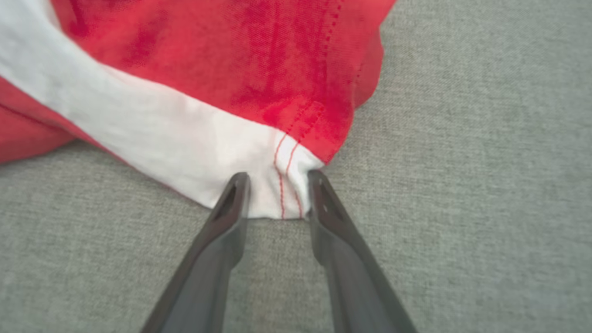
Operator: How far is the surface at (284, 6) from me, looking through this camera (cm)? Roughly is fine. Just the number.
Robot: 8
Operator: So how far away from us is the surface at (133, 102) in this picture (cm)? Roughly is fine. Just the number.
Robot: 8
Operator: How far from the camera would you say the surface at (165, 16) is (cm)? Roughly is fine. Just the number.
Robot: 8
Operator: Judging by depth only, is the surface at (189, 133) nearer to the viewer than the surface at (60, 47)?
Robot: no
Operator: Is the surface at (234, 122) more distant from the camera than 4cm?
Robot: yes
